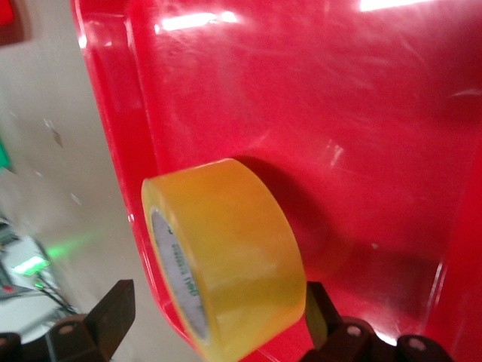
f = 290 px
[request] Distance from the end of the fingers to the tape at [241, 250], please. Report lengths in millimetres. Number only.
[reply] 44
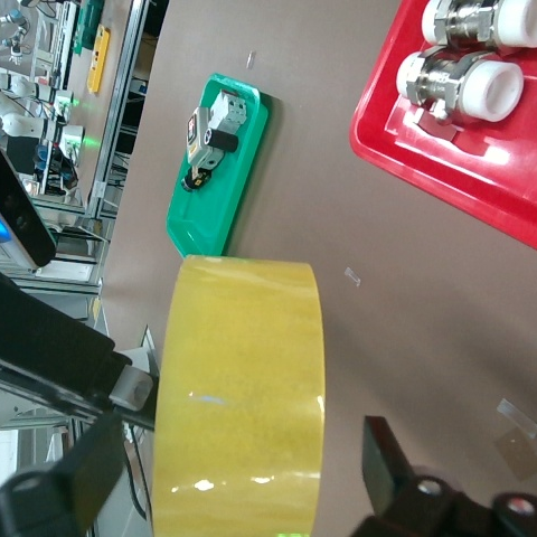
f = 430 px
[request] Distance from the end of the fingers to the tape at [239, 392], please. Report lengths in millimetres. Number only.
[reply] 19
